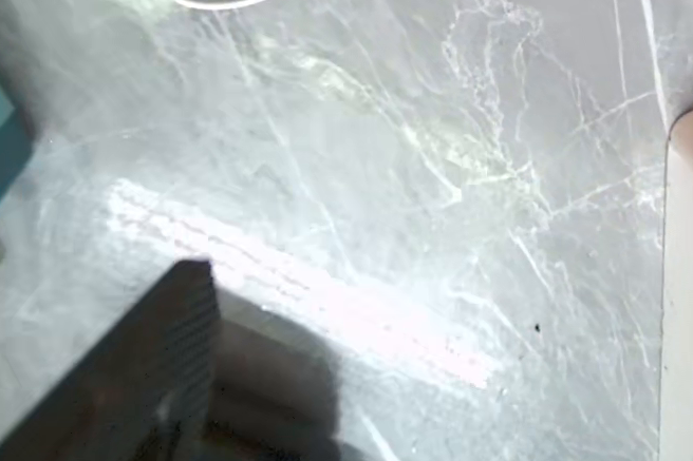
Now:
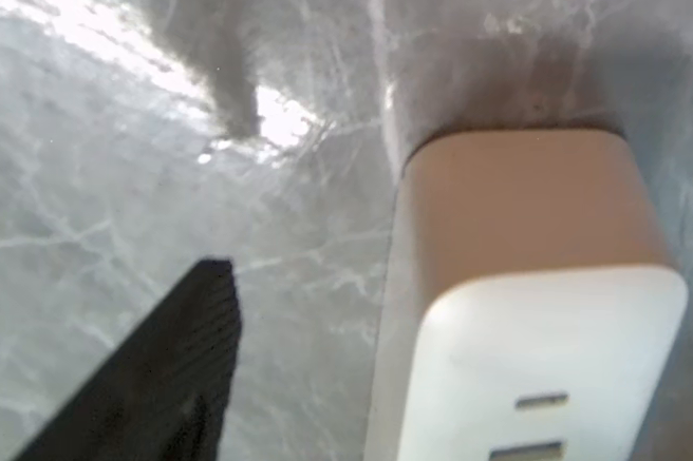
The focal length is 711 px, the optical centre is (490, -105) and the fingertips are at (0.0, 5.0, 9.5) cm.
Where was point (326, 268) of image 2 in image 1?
[633, 191]
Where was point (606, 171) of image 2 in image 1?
out of view
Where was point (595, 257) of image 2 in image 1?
out of view
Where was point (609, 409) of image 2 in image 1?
out of view
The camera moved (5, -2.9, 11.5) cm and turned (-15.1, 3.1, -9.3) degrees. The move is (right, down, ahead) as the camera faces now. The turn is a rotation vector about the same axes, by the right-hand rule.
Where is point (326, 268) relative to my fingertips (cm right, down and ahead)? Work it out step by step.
Match in image 1: (633, 191)
Lens distortion: small
With the camera's turn undone = (633, 191) rotated by (15.1, -3.1, 9.3) degrees = (553, 2)
Disparity in y = 2 - 268 = -266 px
Pixels from centre = 2 - (-105) = 107 px
Depth = (focal length * move down - pixels from centre * move ahead) / disparity = (711 * (-2.9) - 107 * 11.5) / (-266) = (-2061.9 - 1230.5) / (-266) = -3292.4 / (-266) = 12.4 cm
Right of the camera ≈ -2.8 cm
Down from the camera ≈ 6.1 cm
From the fingertips = (right, down, depth) - fingertips = (-2.8, 6.1, 12.4) - (0.0, 5.0, 9.5) = (-2.8, 1.1, 2.9) cm
Between the fingers? no
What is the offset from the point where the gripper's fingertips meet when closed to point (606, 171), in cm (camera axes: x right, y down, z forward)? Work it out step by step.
Match in image 1: out of view, so can't triangulate
Depth ≈ 11.3 cm
Right of the camera ≈ 1.9 cm
Down from the camera ≈ 4.1 cm
From the fingertips = (right, down, depth) - fingertips = (1.9, 4.1, 11.3) - (0.0, 5.0, 9.5) = (1.9, -0.9, 1.8) cm
Between the fingers? no
